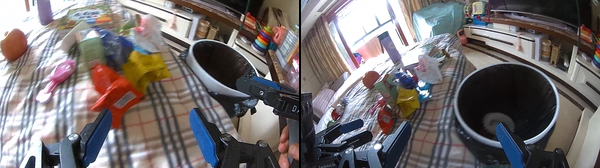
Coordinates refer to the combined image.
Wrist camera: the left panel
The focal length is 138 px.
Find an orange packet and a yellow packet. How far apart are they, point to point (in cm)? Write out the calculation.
Orange packet: pixel (113, 93), depth ~ 17.1 cm
Yellow packet: pixel (145, 68), depth ~ 20.4 cm
Gap in the image plane ~ 5.1 cm
Depth gap = 20.4 - 17.1 = 3.3 cm
Straight-line distance = sqrt(gap in the image plane**2 + depth gap**2) = sqrt(5.1**2 + 3.3**2) = 6.1 cm
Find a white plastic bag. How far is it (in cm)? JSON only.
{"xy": [148, 35], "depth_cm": 27.8}
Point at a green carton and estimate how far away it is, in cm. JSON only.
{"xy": [90, 49], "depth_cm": 18.6}
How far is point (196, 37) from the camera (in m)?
1.192
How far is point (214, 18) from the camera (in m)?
0.975
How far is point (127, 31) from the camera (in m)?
0.327
